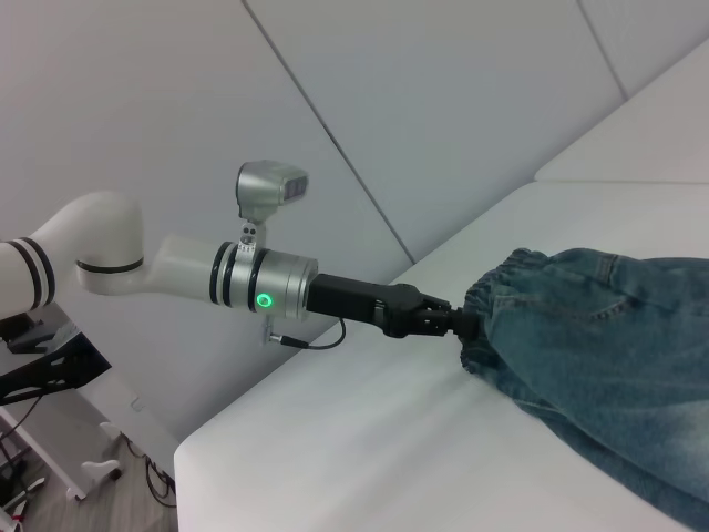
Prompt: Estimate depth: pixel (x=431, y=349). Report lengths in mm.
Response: I'd say 636 mm.

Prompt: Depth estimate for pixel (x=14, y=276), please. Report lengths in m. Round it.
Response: That's 0.44 m.

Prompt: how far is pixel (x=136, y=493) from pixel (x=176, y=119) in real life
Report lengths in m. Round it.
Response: Estimated: 1.88 m.

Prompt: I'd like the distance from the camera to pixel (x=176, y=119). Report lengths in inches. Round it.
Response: Maybe 29 in.

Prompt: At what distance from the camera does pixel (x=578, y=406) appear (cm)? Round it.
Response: Close to 43 cm.

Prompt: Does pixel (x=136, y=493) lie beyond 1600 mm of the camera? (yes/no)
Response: yes

